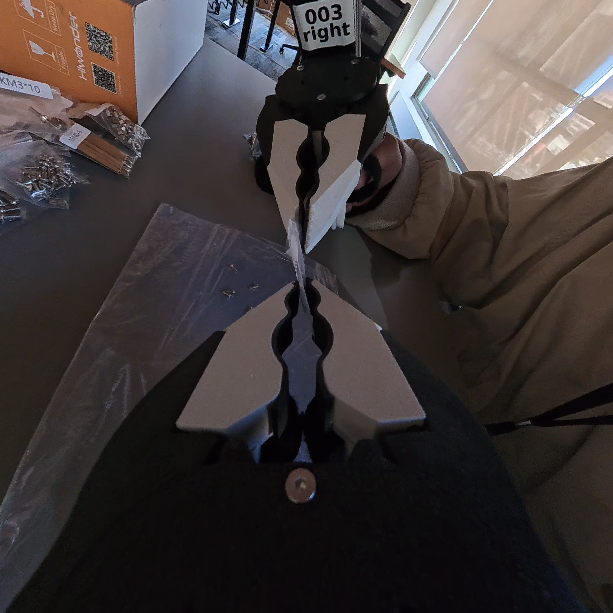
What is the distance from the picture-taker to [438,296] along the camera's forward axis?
13.92 inches

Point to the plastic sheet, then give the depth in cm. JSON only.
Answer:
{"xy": [159, 298], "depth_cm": 17.5}

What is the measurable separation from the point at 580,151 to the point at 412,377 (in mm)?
2401

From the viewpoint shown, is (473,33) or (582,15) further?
(473,33)

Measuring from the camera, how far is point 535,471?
27.7 cm

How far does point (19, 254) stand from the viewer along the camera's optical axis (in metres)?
0.15

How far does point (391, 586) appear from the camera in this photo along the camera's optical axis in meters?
0.04

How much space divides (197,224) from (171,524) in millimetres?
223

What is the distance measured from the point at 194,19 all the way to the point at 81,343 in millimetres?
457

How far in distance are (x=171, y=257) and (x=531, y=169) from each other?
253.4 cm

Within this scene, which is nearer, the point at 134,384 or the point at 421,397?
the point at 421,397

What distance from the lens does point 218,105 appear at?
35.3 centimetres

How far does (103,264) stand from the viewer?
17.0 cm

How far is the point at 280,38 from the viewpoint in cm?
377.1

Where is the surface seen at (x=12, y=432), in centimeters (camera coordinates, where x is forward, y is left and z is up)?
(11.4, 13.0, -5.6)

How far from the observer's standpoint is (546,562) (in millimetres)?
45

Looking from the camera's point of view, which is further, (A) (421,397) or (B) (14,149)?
(B) (14,149)

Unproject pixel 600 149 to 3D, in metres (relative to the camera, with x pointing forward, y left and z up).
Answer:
(1.467, -1.674, 0.897)
